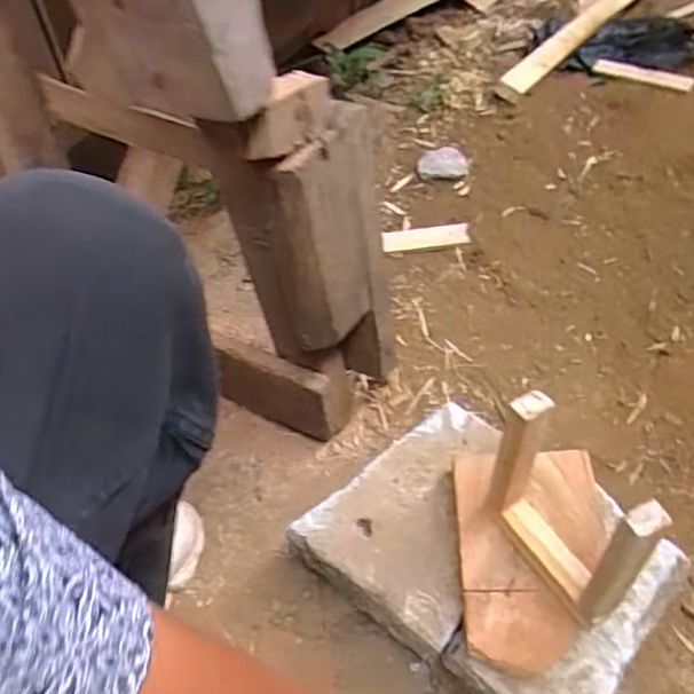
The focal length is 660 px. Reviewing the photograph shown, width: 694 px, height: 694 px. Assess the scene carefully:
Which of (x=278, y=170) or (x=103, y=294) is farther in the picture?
(x=278, y=170)

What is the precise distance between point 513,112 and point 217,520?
847 mm

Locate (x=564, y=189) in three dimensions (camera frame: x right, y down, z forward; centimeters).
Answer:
(33.6, -24.3, 102.5)

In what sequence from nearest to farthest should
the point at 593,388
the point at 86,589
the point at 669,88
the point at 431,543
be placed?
the point at 86,589 < the point at 431,543 < the point at 593,388 < the point at 669,88

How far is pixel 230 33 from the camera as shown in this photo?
44.9cm

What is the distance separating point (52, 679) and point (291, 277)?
16.24 inches

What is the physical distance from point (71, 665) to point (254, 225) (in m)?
0.414

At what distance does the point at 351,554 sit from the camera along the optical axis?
58.1 centimetres

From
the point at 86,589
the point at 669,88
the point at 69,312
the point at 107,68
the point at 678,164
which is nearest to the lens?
the point at 86,589

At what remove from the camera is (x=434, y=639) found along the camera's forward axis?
54.0 centimetres

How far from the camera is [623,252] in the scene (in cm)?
92.5

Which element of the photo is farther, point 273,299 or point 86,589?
point 273,299

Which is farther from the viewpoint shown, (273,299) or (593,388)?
(593,388)

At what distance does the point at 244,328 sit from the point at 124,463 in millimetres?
536

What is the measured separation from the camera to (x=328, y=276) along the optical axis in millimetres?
570

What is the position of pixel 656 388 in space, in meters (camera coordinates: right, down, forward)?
(0.363, 0.049, 0.777)

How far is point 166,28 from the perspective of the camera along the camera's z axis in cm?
38.6

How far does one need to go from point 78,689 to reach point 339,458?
0.538 m

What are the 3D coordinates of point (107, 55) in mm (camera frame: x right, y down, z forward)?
(-159, -193, 438)

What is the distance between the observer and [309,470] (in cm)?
72.6

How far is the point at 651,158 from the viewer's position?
1.019m

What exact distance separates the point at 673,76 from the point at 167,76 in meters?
1.014

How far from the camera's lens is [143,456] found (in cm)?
36.3
